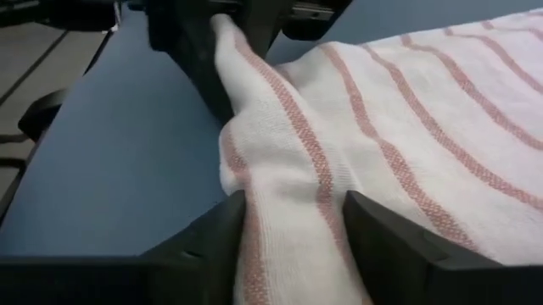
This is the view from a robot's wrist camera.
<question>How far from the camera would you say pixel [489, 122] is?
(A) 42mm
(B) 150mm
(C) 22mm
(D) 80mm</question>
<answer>B</answer>
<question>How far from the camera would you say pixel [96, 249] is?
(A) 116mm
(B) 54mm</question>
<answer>A</answer>
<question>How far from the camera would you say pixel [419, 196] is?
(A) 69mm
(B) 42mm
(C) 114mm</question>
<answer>C</answer>
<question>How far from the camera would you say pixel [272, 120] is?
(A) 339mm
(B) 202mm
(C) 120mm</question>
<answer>C</answer>
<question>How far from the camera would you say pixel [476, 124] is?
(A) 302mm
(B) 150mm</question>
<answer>B</answer>
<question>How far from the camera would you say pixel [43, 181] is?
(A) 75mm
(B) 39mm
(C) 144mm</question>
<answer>C</answer>
